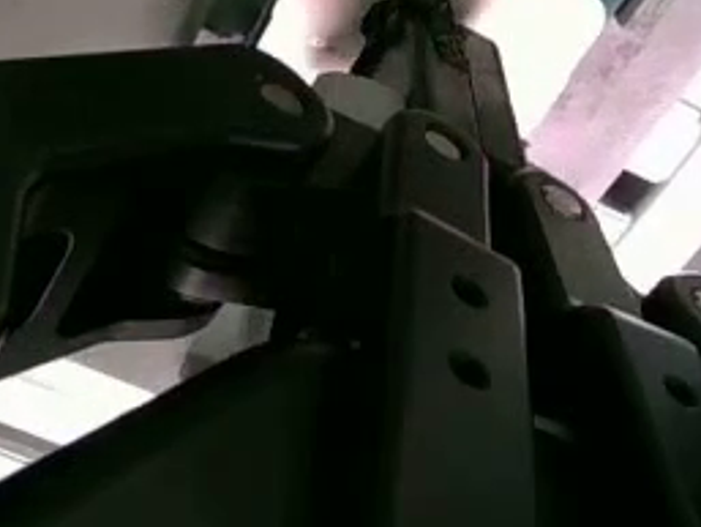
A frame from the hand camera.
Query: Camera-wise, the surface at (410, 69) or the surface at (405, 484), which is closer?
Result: The surface at (405, 484), I think.
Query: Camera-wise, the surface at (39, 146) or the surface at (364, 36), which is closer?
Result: The surface at (39, 146), I think.
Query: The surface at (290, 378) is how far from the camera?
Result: 0.089 m from the camera.
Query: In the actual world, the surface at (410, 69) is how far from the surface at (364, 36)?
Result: Looks like 0.014 m.
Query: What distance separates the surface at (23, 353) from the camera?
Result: About 0.101 m from the camera.
